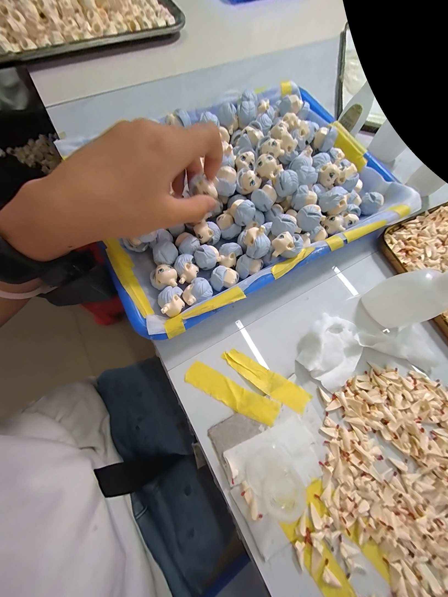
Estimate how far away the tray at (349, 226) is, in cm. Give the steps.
Edges: (139, 334), (417, 191)
Physical size: about 35.4 cm
Size in the image = sqrt((417 - 139)^2 + (334 - 191)^2) = 313 px
Focal length: about 200 px
Depth = focal length * physical size / size in the image = 200 * 35.4 / 313 = 22.6 cm
